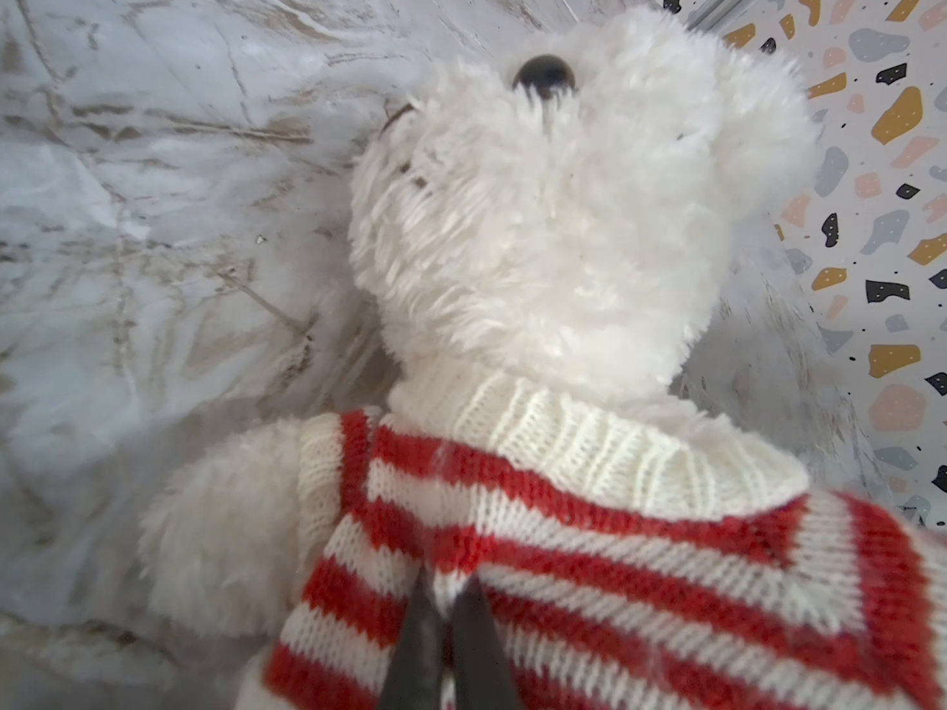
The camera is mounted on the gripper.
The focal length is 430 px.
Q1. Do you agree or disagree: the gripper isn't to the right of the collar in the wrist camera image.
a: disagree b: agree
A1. b

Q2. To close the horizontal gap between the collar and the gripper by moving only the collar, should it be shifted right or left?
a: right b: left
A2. b

